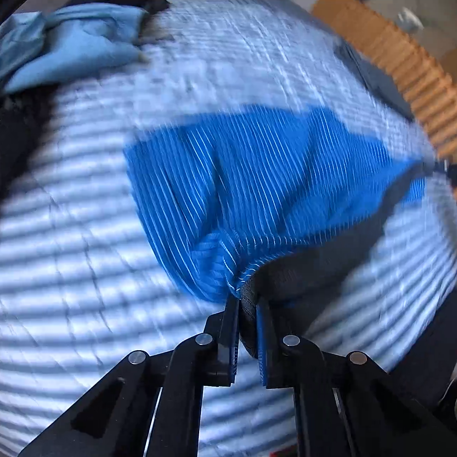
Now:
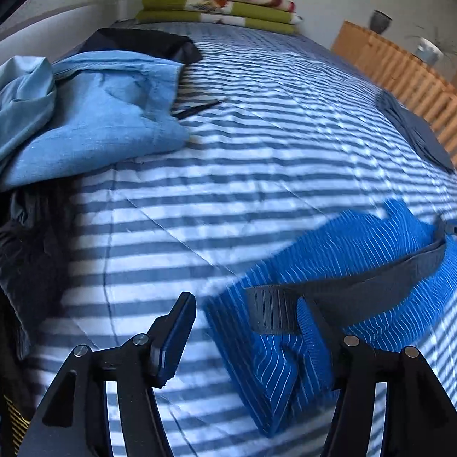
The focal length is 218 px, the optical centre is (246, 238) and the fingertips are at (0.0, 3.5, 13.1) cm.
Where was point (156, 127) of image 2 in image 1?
[116, 48]
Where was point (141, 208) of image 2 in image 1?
[96, 99]
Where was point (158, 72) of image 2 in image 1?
[123, 15]
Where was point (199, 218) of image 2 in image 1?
[137, 102]
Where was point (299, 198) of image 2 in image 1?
[221, 93]
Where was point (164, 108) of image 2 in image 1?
[126, 40]
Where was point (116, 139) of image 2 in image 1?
[86, 55]
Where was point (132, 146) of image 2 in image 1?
[97, 60]
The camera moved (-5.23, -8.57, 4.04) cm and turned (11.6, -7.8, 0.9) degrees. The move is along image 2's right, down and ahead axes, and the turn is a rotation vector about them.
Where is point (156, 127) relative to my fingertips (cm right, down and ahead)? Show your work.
In image 1: (116, 48)
Lens distortion: too large to triangulate
Depth: about 15.4 cm
Right of the camera: about -7.6 cm
Down from the camera: about -9.3 cm
From the fingertips = (right, down, depth) - fingertips = (-7.6, -9.3, 15.4) - (0.0, 3.5, 13.1) = (-7.6, -12.8, 2.3) cm
Between the fingers? no
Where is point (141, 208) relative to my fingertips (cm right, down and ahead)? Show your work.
In image 1: (96, 99)
Lens distortion: too large to triangulate
Depth: about 16.1 cm
Right of the camera: about -8.5 cm
Down from the camera: about -2.5 cm
From the fingertips = (right, down, depth) - fingertips = (-8.5, -2.5, 16.1) - (0.0, 3.5, 13.1) = (-8.5, -6.0, 3.0) cm
Between the fingers? no
